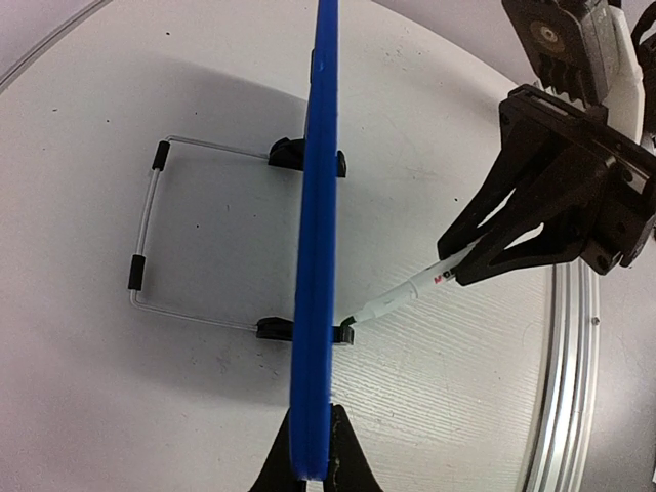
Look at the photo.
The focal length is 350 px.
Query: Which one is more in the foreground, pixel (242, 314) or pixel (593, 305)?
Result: pixel (242, 314)
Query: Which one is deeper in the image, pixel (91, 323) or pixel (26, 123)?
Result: pixel (26, 123)
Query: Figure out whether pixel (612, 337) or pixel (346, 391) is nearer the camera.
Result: pixel (346, 391)
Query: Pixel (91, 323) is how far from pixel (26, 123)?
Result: about 9in
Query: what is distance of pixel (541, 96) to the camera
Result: about 6in
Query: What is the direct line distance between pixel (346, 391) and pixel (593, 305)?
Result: about 14in
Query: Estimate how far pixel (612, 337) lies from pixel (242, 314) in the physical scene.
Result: about 19in
